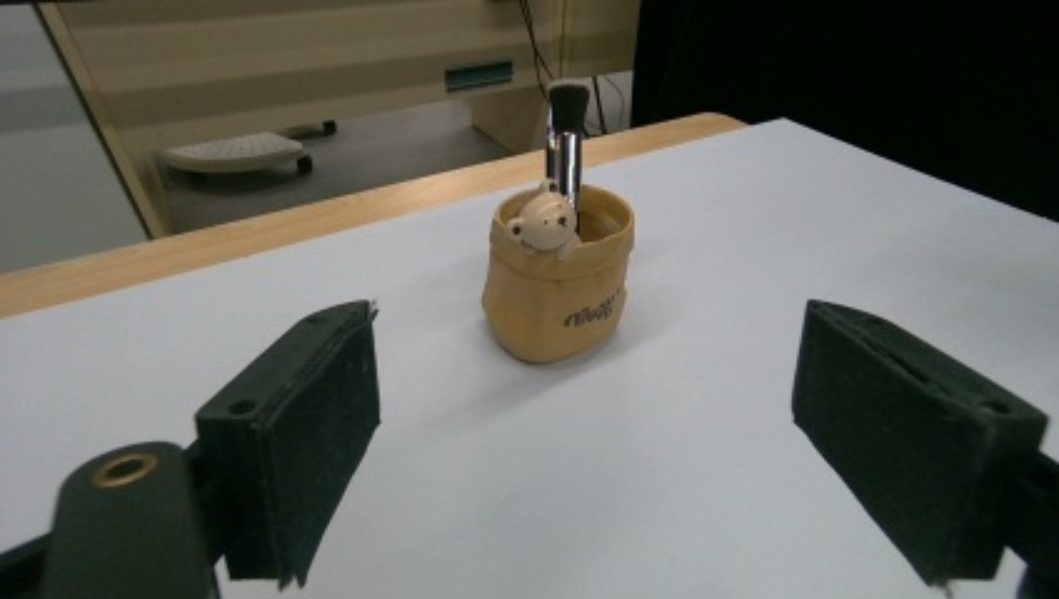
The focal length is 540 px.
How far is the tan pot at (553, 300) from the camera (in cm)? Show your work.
Actual size ≈ 7.2 cm
Opposite edges: (491, 265), (623, 281)
Size in the image = sqrt((623 - 491)^2 + (281 - 265)^2) = 133 px
Depth = focal length * actual size / size in the image = 540 * 7.2 / 133 = 29.2 cm
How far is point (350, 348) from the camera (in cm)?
8.7
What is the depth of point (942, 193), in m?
0.497
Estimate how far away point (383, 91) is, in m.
1.432
